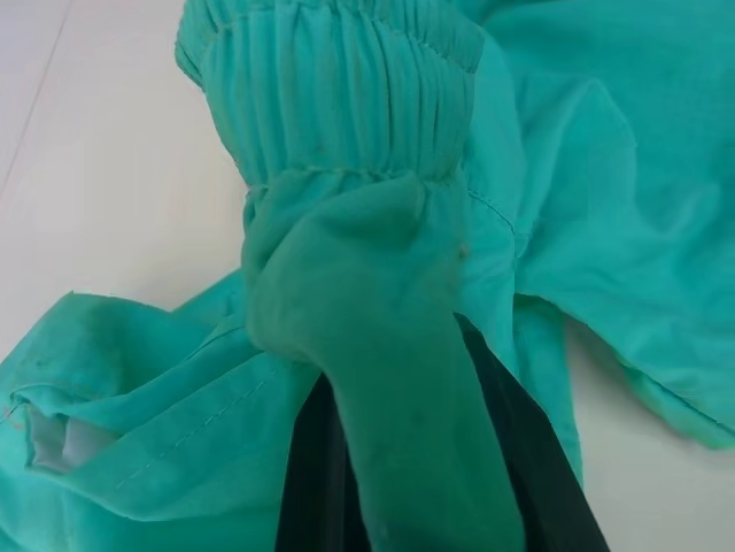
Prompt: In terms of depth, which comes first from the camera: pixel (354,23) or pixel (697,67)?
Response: pixel (354,23)

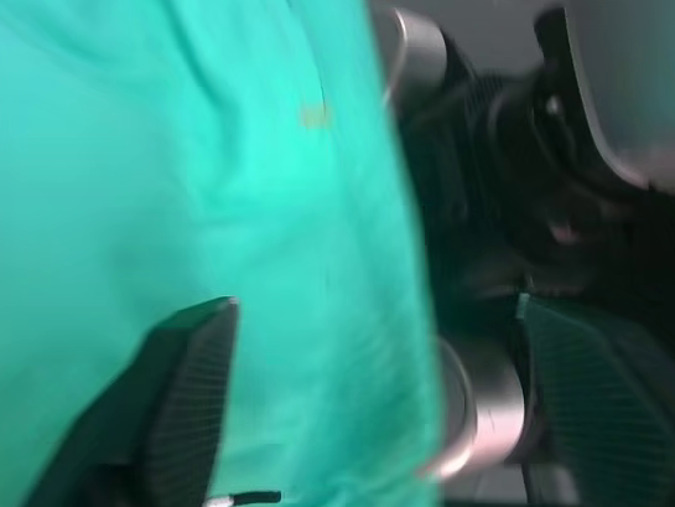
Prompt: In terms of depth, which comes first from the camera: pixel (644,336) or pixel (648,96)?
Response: pixel (644,336)

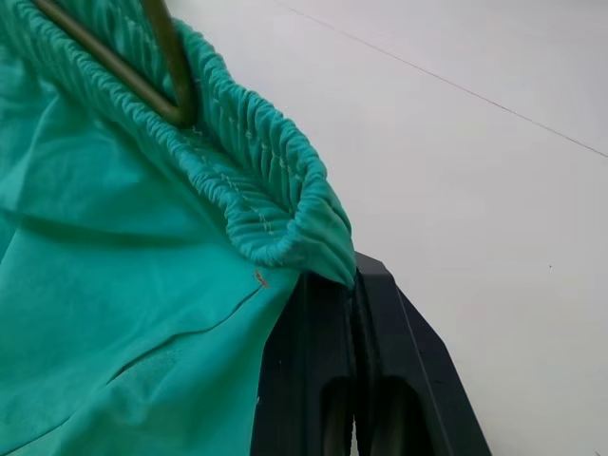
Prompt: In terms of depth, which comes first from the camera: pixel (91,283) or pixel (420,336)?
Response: pixel (420,336)

